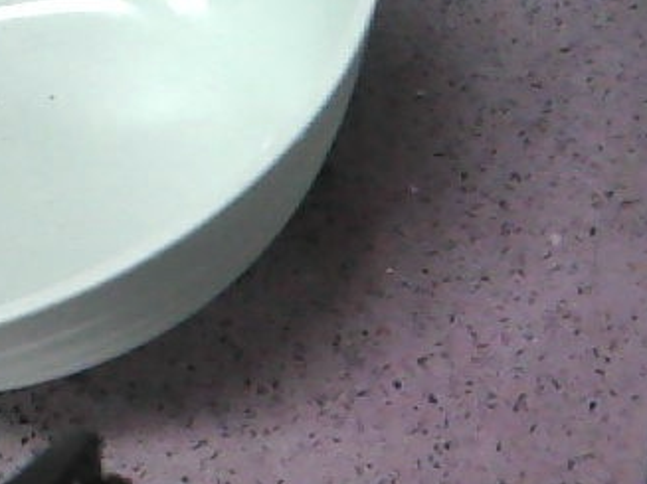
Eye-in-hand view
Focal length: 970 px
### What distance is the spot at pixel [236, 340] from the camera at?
~269 mm

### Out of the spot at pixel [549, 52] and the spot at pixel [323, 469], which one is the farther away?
The spot at pixel [549, 52]

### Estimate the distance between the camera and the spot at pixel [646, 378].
~258 mm

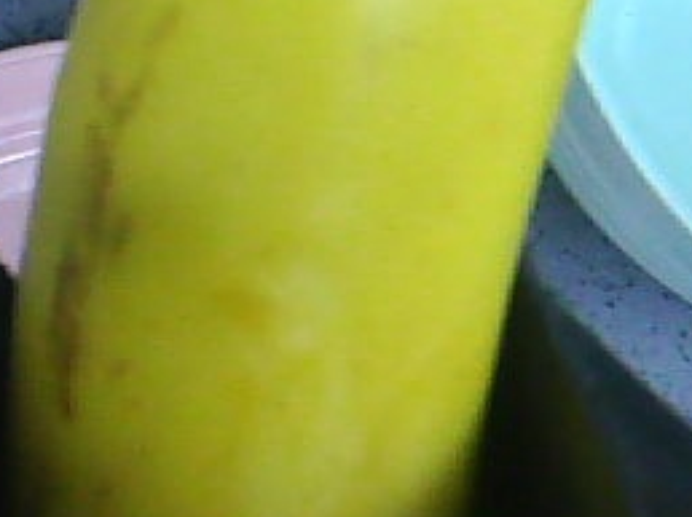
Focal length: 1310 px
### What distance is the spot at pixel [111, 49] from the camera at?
~91 mm

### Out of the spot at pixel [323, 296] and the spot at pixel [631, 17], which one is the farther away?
The spot at pixel [631, 17]

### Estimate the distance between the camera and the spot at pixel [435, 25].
~88 mm

